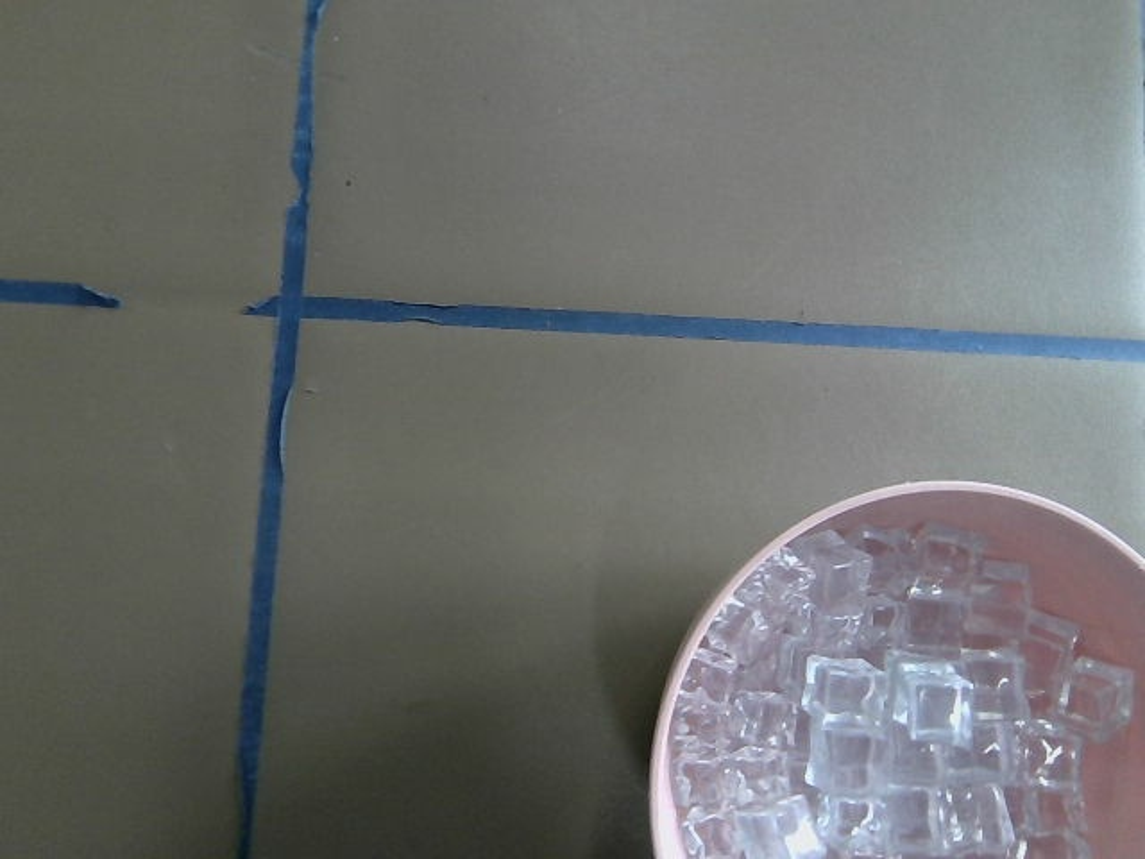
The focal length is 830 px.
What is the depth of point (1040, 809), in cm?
32.0
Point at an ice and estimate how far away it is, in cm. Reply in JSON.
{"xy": [1095, 705], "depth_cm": 31.5}
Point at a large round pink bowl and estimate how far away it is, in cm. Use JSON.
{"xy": [1086, 573], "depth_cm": 30.6}
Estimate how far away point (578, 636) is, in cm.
36.6
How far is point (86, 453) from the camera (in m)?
0.36
